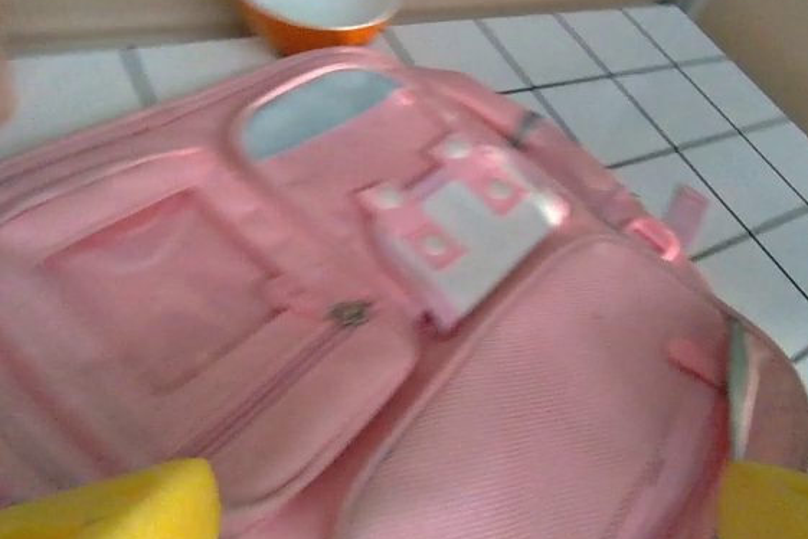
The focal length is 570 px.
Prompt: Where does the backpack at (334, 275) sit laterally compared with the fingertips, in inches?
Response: Close to 2.2 inches left.

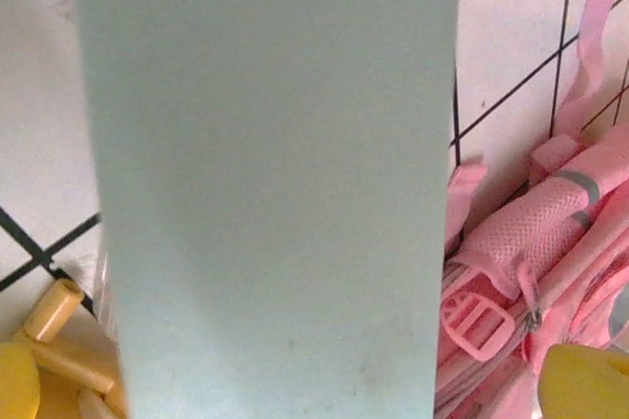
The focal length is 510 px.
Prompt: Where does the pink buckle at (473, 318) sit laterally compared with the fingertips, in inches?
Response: Close to 4.7 inches right.

